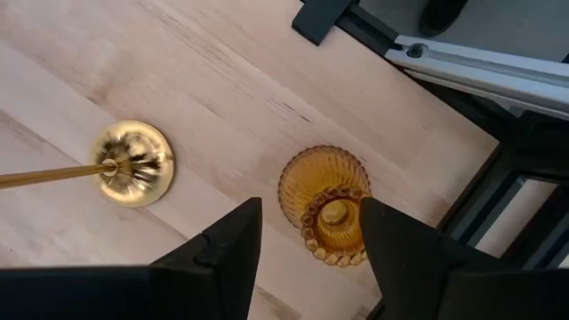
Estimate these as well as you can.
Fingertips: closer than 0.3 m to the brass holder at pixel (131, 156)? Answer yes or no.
yes
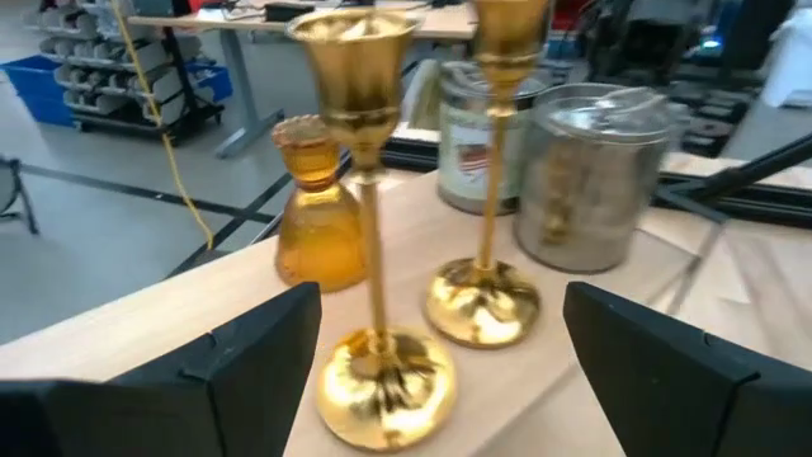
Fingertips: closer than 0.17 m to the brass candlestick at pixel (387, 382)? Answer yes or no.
yes
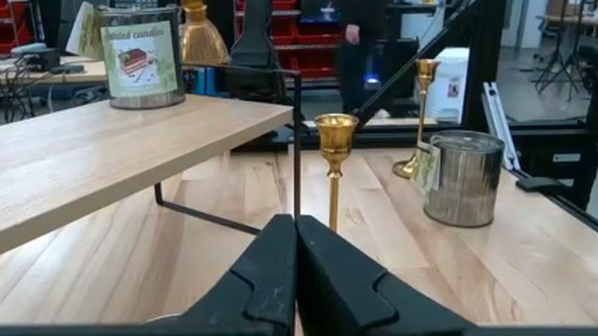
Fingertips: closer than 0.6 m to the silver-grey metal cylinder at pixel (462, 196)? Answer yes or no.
yes
